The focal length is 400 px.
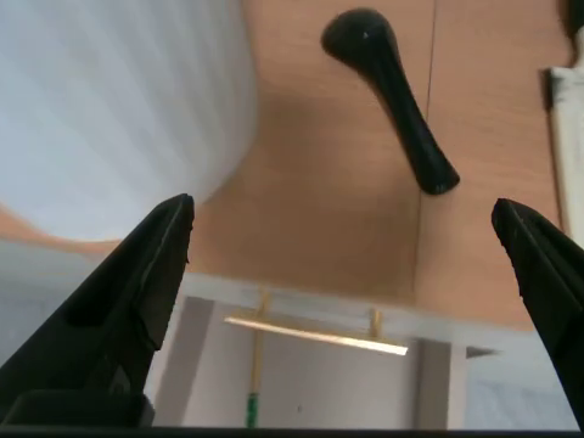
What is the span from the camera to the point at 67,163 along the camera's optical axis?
0.16 metres

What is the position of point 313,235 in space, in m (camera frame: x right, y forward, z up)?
(0.012, 0.232, -0.009)

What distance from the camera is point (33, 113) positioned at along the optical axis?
0.13 m

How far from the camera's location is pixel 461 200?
0.24m

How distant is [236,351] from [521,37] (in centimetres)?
52.0

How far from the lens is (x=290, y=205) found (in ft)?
0.78

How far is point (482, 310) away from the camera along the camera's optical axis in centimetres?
21.8

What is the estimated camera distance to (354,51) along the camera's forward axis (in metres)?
0.26

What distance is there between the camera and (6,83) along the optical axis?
0.12 m

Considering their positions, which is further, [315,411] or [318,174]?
[315,411]

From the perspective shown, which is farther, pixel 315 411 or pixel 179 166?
pixel 315 411

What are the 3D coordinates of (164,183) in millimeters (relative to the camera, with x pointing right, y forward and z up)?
(-60, 193, 17)

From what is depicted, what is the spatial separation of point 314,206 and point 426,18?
18.2 cm

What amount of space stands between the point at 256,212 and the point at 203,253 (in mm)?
38

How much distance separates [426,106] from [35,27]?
0.731 ft

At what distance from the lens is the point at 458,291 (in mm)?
220

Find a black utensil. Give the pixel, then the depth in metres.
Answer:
(389, 97), 0.251 metres

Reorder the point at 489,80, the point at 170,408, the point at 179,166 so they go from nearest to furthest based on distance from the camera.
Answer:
the point at 179,166, the point at 489,80, the point at 170,408
